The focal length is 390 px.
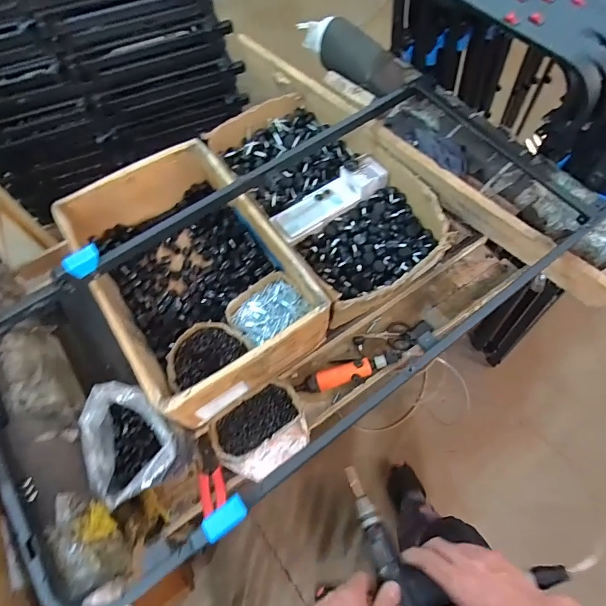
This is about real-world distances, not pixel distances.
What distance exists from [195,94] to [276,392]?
1241 mm

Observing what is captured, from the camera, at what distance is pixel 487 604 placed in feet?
1.39

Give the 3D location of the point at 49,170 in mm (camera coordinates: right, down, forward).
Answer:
(-1046, -548, 1598)

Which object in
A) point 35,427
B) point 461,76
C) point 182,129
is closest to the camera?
point 35,427

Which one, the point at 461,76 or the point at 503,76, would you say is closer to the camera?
the point at 461,76

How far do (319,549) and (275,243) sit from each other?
1.06 meters

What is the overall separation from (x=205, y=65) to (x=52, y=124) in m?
0.58

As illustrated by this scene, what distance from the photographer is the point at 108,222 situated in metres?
0.92

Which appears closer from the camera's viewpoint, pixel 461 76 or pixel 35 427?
pixel 35 427

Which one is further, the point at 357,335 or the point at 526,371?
the point at 526,371

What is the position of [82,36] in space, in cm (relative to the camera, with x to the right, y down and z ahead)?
(-68.2, -82.7, 119.8)

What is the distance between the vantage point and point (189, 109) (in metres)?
1.50

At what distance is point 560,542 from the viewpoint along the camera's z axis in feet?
4.87

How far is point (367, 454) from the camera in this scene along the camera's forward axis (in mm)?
1371

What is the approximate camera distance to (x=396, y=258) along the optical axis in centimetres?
87.7

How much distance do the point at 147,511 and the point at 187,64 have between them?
4.634ft

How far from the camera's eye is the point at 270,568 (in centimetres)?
125.2

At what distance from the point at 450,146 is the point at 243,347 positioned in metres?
0.63

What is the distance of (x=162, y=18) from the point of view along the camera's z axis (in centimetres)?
125.0

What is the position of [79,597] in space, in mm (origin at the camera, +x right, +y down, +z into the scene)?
(-295, 389, 511)

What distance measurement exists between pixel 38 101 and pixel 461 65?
4.521 feet

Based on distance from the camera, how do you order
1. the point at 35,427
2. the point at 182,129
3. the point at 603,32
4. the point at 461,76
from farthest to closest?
the point at 182,129
the point at 461,76
the point at 603,32
the point at 35,427

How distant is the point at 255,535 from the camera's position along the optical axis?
1.29 m
